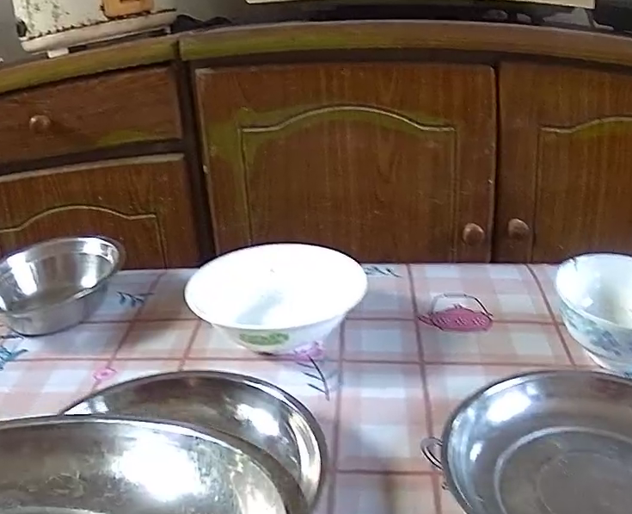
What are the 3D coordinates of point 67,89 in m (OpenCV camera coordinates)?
(-0.337, -0.249, 0.841)

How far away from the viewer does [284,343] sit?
52.8 cm

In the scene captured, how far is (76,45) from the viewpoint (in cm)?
97.0

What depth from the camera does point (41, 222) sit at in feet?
3.029

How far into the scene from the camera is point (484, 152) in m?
0.817

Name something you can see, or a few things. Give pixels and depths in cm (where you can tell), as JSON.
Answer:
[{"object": "large steel plate", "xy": [30, 495], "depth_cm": 18.8}, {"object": "steel bowl", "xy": [46, 285]}, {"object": "white bowl", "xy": [275, 297], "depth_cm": 62.1}, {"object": "blue-patterned bowl", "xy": [626, 311]}]

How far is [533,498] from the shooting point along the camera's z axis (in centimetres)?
38.2

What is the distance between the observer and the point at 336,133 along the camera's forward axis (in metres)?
0.831

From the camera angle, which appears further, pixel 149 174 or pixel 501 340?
pixel 149 174

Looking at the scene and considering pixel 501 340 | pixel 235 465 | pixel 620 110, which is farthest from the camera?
pixel 620 110

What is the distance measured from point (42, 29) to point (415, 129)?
618mm

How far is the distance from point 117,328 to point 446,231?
459 mm

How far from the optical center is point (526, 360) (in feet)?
1.766

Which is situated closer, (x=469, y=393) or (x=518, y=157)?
(x=469, y=393)

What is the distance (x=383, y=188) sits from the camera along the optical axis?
850 millimetres

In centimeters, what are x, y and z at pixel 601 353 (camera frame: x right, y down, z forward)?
(23.8, 6.8, 49.3)

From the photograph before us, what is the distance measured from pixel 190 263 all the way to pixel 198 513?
2.562ft

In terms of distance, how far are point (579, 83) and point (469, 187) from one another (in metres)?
0.210
